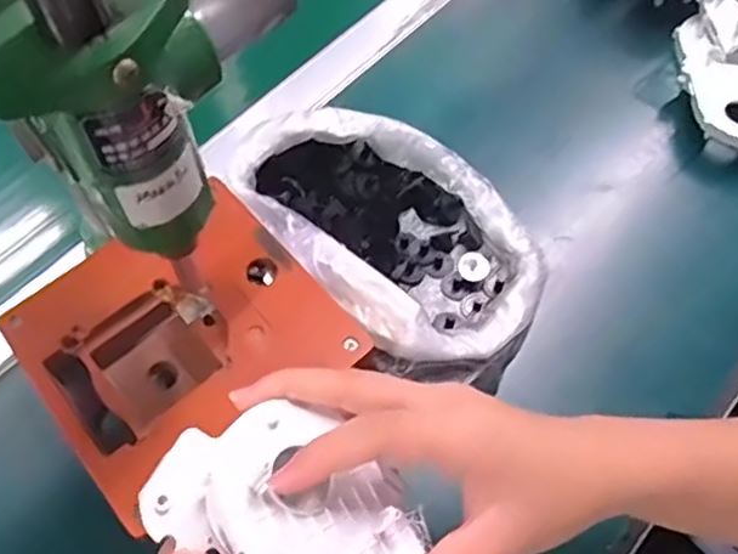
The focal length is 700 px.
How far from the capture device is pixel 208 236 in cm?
39.9

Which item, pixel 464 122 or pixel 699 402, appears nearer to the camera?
pixel 699 402

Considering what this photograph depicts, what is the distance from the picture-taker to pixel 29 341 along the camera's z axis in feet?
1.203

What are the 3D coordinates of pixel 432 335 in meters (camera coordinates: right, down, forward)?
(0.035, 0.033, 0.391)

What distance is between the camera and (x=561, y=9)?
1.965ft

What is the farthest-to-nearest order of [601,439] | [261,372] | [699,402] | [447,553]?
1. [699,402]
2. [261,372]
3. [601,439]
4. [447,553]

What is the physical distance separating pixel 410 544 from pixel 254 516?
62 mm

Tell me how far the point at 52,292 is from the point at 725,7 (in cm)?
52.1

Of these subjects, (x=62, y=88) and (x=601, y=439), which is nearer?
(x=62, y=88)

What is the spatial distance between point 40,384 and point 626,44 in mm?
507

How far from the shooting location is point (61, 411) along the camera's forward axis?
1.143ft

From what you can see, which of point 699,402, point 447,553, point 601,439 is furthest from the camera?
point 699,402

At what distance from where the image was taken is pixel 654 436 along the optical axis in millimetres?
312

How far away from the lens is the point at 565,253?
1.574ft

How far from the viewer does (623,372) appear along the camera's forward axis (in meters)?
0.432

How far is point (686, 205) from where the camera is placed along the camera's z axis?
0.497m

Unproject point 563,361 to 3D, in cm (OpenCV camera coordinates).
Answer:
(12.1, 5.3, 44.0)

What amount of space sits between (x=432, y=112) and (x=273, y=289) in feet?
0.747

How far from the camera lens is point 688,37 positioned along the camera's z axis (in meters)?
0.553

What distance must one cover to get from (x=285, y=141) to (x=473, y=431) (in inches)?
10.24

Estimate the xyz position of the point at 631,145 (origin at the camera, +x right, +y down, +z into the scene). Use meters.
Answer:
(0.194, -0.097, 0.523)

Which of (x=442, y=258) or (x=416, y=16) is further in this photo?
(x=416, y=16)

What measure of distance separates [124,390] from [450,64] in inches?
14.05
